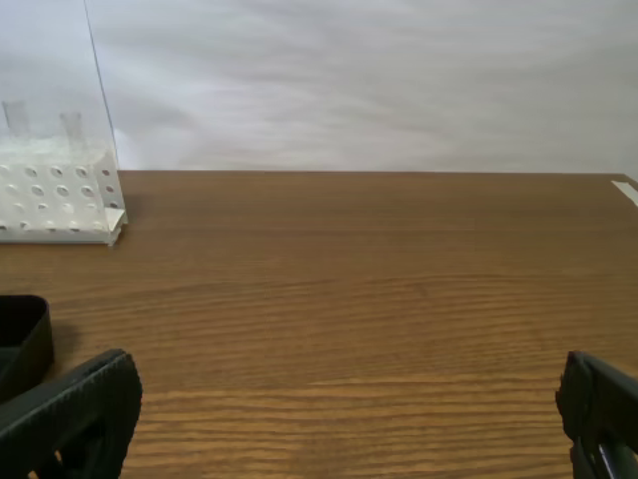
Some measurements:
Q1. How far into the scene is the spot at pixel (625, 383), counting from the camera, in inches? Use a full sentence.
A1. The spot at pixel (625, 383) appears at a camera distance of 2.9 inches.

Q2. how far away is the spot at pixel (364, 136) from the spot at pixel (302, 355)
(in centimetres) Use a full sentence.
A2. A string stretched from the spot at pixel (302, 355) to the spot at pixel (364, 136) would measure 37.2 centimetres.

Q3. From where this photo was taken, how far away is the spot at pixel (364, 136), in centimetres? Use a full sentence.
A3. The spot at pixel (364, 136) is at a depth of 61.1 centimetres.

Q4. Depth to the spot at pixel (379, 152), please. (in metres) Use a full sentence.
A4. Seen from the camera, the spot at pixel (379, 152) lies at a depth of 0.627 metres.

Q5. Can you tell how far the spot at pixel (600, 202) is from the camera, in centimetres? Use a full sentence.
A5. From where the picture was taken, the spot at pixel (600, 202) is about 58.3 centimetres away.

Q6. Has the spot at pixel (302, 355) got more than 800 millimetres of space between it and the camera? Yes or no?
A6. no

